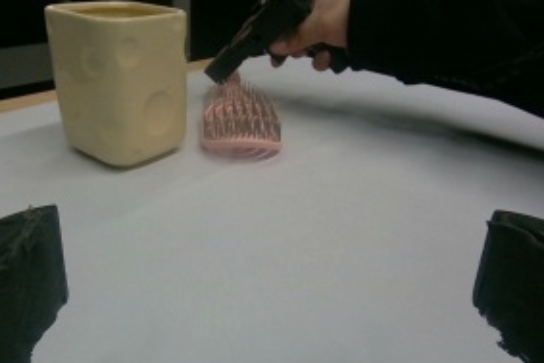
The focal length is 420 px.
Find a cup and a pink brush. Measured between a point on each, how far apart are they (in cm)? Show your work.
Cup: pixel (116, 39), depth ≈ 27.1 cm
Pink brush: pixel (241, 120), depth ≈ 36.7 cm
Difference across the image ≈ 9.0 cm
Depth difference = 36.7 - 27.1 = 9.6 cm
Total distance = √(difference across the image² + depth difference²) = √(9.0² + 9.6²) = 13.2 cm
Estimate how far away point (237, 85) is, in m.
0.455
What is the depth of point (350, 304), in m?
0.217
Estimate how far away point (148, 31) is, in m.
0.284
